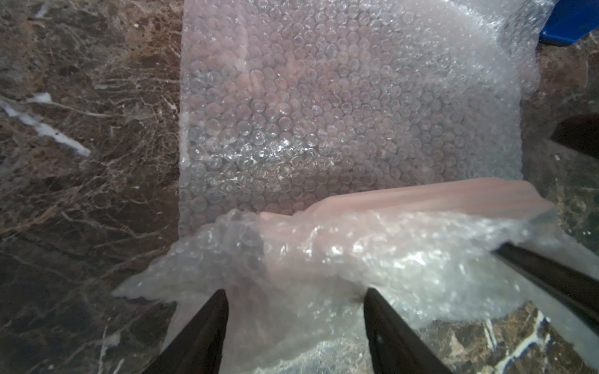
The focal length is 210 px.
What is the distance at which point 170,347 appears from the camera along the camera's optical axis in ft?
0.210

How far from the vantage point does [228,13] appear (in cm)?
15.9

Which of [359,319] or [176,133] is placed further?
[176,133]

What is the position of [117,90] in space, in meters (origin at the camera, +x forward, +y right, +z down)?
(0.137, -0.115, -0.055)

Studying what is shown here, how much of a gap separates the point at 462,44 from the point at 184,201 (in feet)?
0.953

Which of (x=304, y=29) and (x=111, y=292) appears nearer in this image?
(x=111, y=292)

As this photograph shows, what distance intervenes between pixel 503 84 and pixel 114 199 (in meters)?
0.358

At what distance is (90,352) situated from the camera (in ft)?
0.372

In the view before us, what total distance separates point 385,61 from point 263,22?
10.8 centimetres

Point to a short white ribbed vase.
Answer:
(421, 197)

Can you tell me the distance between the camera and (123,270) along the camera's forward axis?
12.2 centimetres

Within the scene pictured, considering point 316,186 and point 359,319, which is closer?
point 359,319

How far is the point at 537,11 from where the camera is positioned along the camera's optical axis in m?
0.226

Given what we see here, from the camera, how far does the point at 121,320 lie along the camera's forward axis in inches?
4.67

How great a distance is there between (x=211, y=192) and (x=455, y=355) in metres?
0.220

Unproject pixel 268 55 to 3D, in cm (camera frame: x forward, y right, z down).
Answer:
(16.1, -2.0, -9.0)

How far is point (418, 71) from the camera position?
192 mm

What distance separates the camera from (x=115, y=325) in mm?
118
